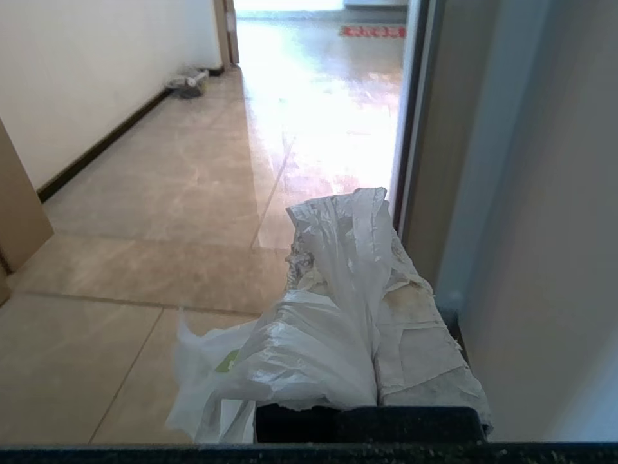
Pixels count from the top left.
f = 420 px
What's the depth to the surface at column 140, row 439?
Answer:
about 769 mm
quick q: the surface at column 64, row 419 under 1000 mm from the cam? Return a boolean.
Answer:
true
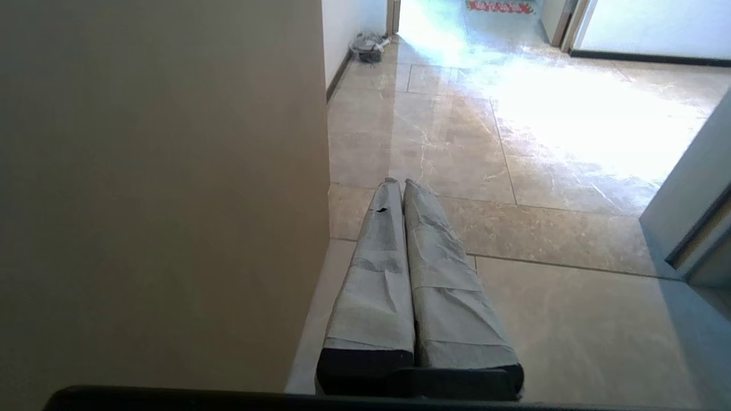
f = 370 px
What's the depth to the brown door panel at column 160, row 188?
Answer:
about 299 mm
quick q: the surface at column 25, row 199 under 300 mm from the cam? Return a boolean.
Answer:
true
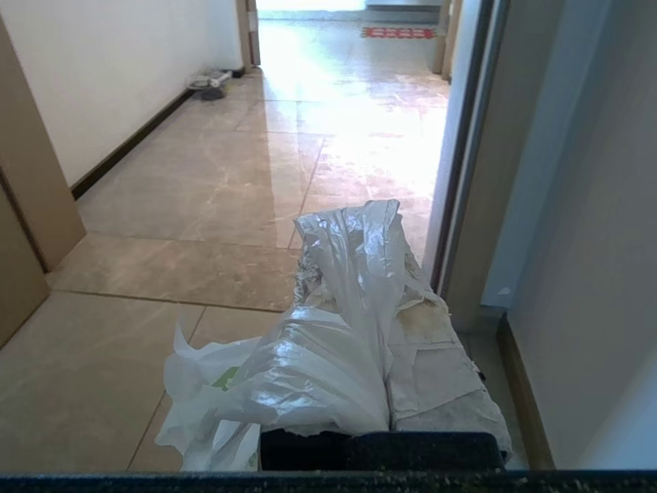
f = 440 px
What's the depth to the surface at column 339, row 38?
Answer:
about 3469 mm
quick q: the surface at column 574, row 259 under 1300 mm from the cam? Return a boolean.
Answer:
true
